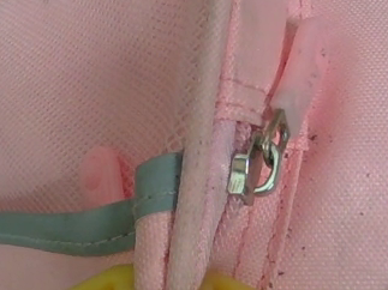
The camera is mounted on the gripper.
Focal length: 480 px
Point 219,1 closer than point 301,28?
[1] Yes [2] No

1

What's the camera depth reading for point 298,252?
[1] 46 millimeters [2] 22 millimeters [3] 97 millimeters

3

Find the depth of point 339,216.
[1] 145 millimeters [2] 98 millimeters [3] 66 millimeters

2

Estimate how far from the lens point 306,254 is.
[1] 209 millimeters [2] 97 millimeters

2

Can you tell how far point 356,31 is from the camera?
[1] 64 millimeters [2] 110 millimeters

2

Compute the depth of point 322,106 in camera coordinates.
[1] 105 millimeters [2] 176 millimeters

1

